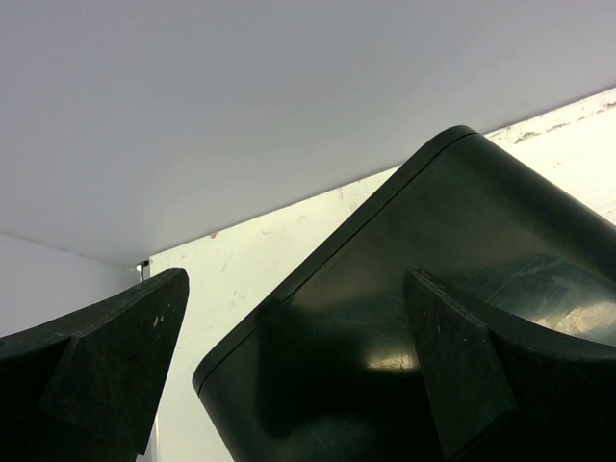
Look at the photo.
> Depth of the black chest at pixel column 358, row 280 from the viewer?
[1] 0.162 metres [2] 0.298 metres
[1]
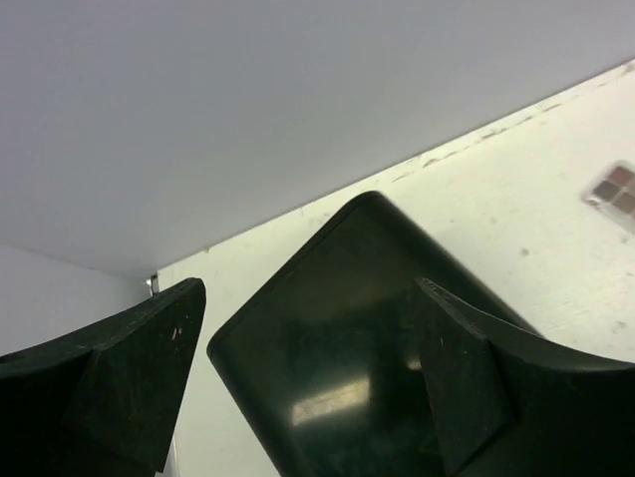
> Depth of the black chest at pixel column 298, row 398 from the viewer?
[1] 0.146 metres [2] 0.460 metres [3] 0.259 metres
[3]
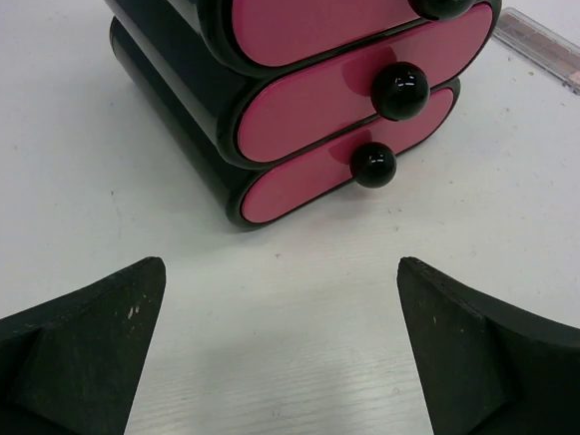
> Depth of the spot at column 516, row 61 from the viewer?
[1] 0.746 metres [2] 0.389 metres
[2]
